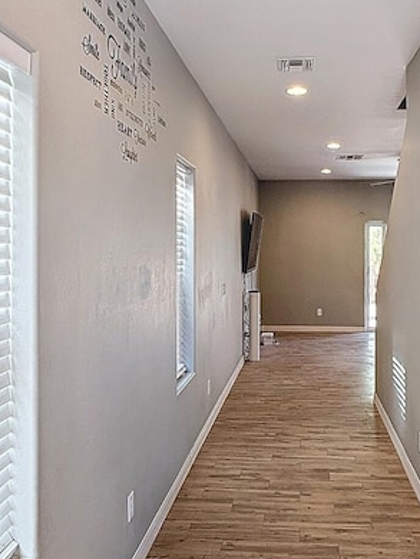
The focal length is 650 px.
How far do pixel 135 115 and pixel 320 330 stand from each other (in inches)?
343

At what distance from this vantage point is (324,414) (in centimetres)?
575

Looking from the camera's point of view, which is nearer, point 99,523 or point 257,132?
point 99,523

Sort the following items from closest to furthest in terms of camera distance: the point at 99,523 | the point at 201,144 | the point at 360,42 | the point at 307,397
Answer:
the point at 99,523, the point at 360,42, the point at 201,144, the point at 307,397

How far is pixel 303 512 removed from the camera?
11.8ft

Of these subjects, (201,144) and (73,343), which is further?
(201,144)

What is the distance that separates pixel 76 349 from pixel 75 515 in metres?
0.55

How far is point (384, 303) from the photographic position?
557cm

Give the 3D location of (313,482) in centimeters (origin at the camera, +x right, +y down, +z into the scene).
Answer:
(67, 131, 408)

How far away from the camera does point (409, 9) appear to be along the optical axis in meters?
3.13

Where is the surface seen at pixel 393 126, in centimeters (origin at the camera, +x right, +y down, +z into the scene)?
(177, -145, 611)

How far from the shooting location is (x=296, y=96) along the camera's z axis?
5002 mm

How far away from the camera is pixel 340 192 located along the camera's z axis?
11.1 meters

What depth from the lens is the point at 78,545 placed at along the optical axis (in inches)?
86.7

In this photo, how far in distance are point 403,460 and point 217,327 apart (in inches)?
87.9

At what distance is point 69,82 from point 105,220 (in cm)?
55

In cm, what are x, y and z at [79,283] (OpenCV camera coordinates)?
(-43, 2, 224)

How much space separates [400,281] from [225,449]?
180 cm

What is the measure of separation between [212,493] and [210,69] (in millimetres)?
2701

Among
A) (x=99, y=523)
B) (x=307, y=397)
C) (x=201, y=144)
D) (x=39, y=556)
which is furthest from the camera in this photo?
(x=307, y=397)

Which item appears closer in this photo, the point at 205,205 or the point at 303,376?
the point at 205,205

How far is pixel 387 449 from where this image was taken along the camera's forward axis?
470 centimetres

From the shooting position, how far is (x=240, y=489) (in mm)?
3991
